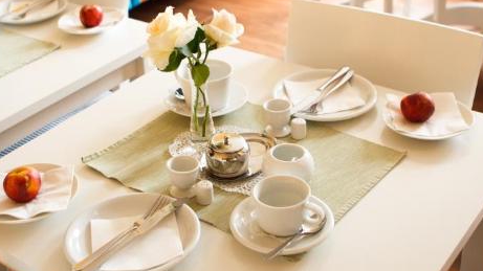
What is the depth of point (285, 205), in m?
1.16
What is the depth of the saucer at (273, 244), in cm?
115.7
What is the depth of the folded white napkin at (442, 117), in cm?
142.1
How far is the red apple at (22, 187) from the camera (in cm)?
123.9
